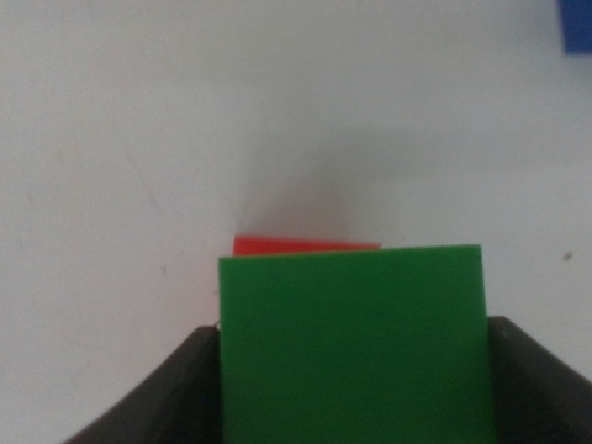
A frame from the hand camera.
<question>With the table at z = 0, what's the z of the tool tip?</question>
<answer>4.5 inches.</answer>
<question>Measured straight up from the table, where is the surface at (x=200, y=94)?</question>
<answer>0.0 inches.</answer>
